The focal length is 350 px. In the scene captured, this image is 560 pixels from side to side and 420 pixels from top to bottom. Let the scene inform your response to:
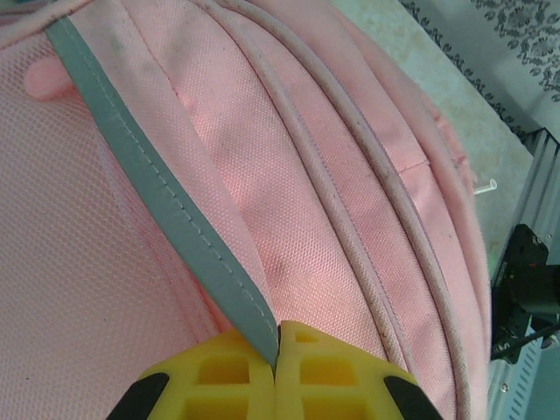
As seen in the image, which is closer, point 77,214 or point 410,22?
point 77,214

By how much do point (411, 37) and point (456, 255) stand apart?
1.558 ft

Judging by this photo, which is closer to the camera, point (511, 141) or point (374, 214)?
point (374, 214)

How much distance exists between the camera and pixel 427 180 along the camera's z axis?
15.2 centimetres

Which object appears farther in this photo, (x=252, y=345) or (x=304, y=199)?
(x=304, y=199)

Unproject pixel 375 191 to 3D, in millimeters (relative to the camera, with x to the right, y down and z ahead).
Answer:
(39, -8, 131)

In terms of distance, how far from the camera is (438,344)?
13.1 cm

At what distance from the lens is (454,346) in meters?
0.132

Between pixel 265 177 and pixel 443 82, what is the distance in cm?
52.3

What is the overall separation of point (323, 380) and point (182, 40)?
10.6 centimetres

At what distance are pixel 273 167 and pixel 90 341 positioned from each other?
83 millimetres

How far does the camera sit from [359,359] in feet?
0.230

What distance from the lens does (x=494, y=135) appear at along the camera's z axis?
54.8cm

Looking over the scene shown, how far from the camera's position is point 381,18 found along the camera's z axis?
0.493 meters

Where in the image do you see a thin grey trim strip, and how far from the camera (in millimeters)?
[157,167], 80 millimeters

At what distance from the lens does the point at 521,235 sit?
50.9 centimetres

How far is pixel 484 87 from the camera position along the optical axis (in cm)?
61.1

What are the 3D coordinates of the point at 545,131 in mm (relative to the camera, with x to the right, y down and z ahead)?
(485, -145, 609)
